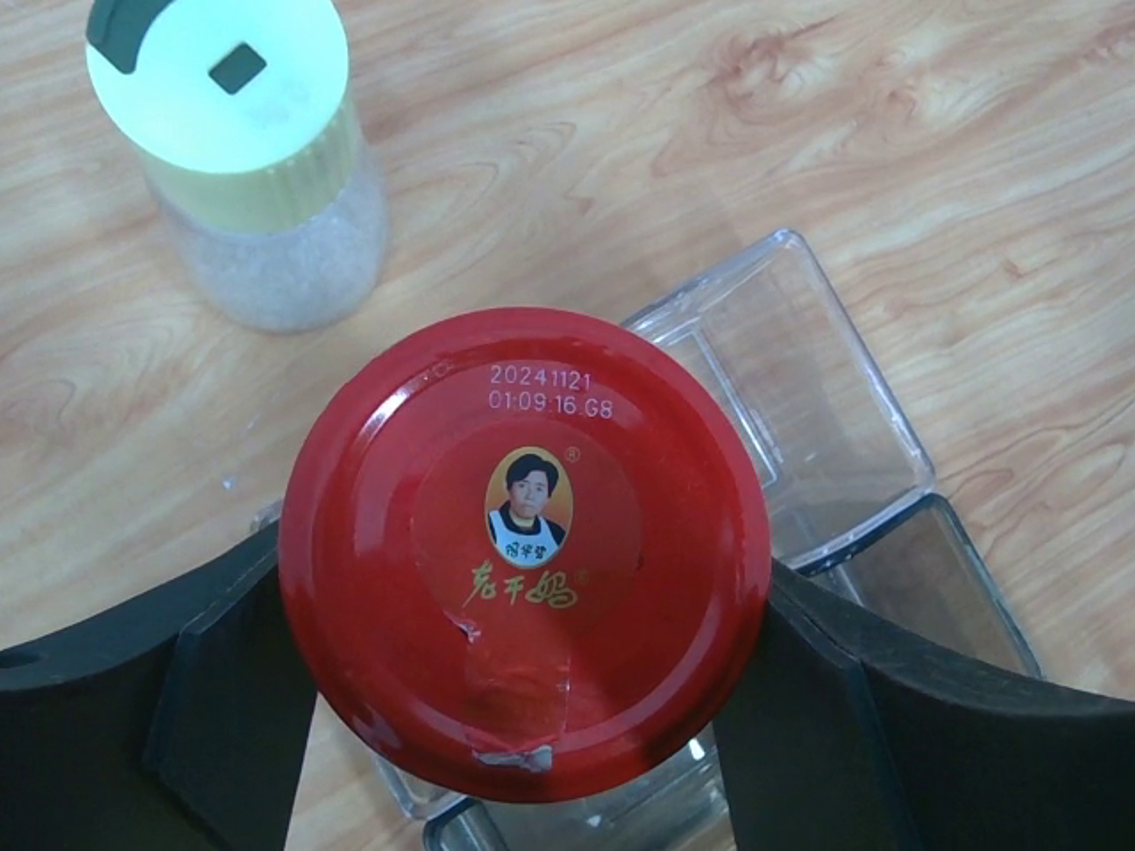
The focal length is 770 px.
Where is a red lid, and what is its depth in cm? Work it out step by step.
Position in the image: (527, 527)
Opposite edges: (465, 790), (583, 316)
Apparent size = √((583 − 465)² + (790 − 316)²) = 488 px
Real size ≈ 6.3 cm
Depth = focal length × real size / apparent size = 770 × 6.3 / 488 = 9.9 cm
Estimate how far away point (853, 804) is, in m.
0.076
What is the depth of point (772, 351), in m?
0.270
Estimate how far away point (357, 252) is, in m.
0.212
